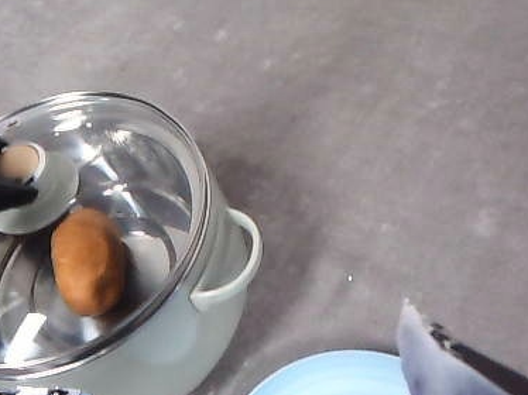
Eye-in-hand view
For 'the gripper does not have the potato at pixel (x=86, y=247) on its ___ side' to be inaccurate in the camera view, which word goes in the blank, right or left?
1: left 2: right
=> 1: left
If you stood where the camera is, facing the same way, which way, left or right, would you turn your head to look straight at the potato?
1: left 2: right
=> 1: left
